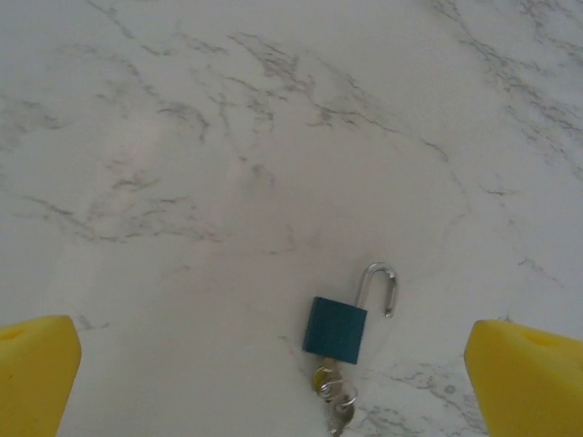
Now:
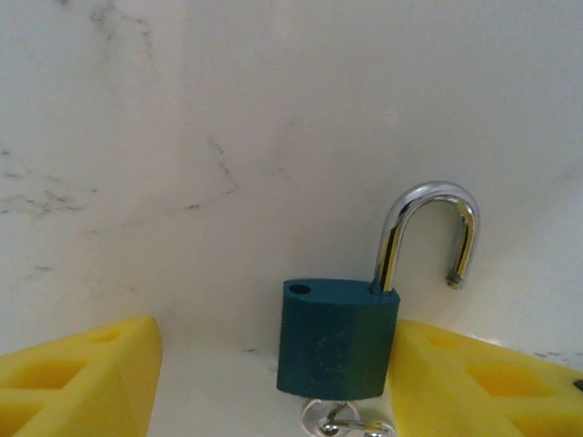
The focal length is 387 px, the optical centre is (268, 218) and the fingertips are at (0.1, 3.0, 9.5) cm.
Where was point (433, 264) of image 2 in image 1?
[378, 305]
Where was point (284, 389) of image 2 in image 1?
[309, 350]
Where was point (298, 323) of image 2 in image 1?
[319, 312]
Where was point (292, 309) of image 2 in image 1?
[317, 305]
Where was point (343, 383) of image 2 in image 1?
[339, 347]
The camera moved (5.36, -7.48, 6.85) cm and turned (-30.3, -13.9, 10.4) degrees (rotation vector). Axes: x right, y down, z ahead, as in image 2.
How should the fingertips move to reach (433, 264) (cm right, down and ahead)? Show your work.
Same point in image 1: (378, 305)
Lens distortion: small
Without the rotation = (378, 305) rotated by (30.3, 13.9, -10.4) degrees = (494, 58)
Shift in y = 58 - 264 = -206 px
Pixels from centre = 58 - 218 = -160 px
Depth = (focal length * move down - pixels from centre * move ahead) / shift = (387 * (-7.48) - (-160) * 6.85) / (-206) = (-2894.76 - (-1096)) / (-206) = -1798.76 / (-206) = 8.7 cm
Right of the camera = (x - centre x) * depth / focal length = (433 - 268) * 8.7 / 387 = 3.7 cm
Down from the camera = (y - centre y) * depth / focal length = (264 - 218) * 8.7 / 387 = 1.0 cm
Offset = (right, down, depth) - fingertips = (3.7, 1.0, 8.7) - (0.1, 3.0, 9.5) = (3.6, -2.0, -0.8) cm
Between the fingers? no
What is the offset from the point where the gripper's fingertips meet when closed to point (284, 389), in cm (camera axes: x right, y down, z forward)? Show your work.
Same point in image 1: (309, 350)
Lens distortion: small
Without the rotation = (309, 350) rotated by (30.3, 13.9, -10.4) degrees = (413, 122)
Shift in y = 122 - 389 = -267 px
Pixels from centre = 122 - 218 = -96 px
Depth = (focal length * move down - pixels from centre * move ahead) / shift = (387 * (-7.48) - (-96) * 6.85) / (-267) = (-2894.76 - (-657.6)) / (-267) = -2237.16 / (-267) = 8.4 cm
Right of the camera = (x - centre x) * depth / focal length = (284 - 268) * 8.4 / 387 = 0.3 cm
Down from the camera = (y - centre y) * depth / focal length = (389 - 218) * 8.4 / 387 = 3.7 cm
Offset = (right, down, depth) - fingertips = (0.3, 3.7, 8.4) - (0.1, 3.0, 9.5) = (0.2, 0.7, -1.1) cm
Between the fingers? yes
